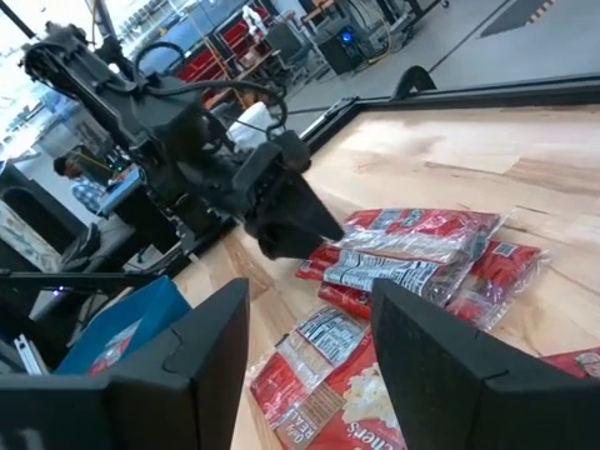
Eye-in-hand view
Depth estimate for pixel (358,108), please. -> 86.3 cm.
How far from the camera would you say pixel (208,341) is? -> 6.8 cm.
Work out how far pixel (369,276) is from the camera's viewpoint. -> 32.9 cm.
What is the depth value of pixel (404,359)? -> 9.1 cm.
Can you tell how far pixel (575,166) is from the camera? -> 36.0 cm.
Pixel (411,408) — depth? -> 9.1 cm.
